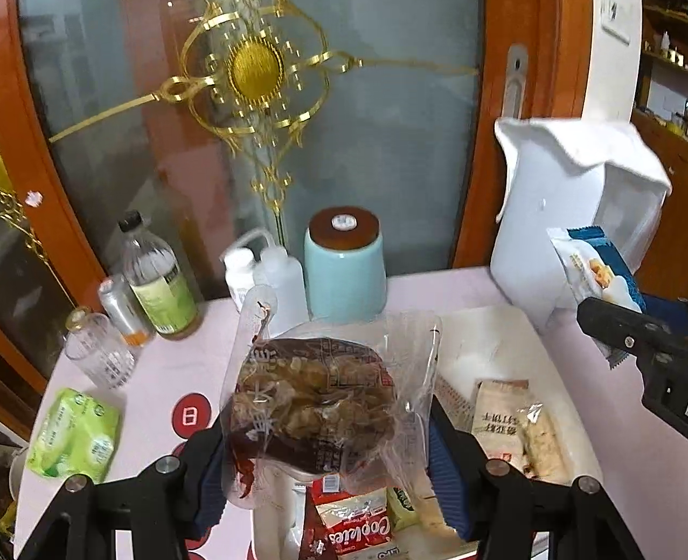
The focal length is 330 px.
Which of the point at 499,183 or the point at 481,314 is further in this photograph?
the point at 499,183

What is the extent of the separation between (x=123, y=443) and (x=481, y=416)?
42.6 cm

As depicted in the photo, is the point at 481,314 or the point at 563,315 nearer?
the point at 481,314

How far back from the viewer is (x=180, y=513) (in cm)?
5.4

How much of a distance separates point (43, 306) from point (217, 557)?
0.630m

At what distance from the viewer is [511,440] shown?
0.872 ft

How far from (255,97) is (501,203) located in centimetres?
39.8

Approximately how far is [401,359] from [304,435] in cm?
5.3

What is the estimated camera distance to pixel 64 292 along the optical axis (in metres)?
0.474

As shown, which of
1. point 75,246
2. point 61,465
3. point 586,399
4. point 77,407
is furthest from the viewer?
point 75,246

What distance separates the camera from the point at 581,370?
1.248 ft

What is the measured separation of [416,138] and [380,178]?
79mm

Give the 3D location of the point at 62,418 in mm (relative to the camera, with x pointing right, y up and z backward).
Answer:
(-346, -159, -269)

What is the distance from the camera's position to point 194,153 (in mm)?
379

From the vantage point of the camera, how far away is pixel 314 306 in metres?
0.446

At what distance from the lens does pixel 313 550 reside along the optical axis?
22.8 centimetres

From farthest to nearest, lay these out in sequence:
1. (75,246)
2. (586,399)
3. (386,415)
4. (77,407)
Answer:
(75,246), (586,399), (77,407), (386,415)

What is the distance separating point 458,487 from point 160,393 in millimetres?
418

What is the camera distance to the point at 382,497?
25.9 centimetres

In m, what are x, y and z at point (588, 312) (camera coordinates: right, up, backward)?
(0.119, -0.012, -0.128)

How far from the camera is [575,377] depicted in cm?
37.3

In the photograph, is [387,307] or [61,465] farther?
[387,307]

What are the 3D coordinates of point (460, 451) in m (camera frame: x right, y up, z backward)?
(0.033, -0.046, -0.078)
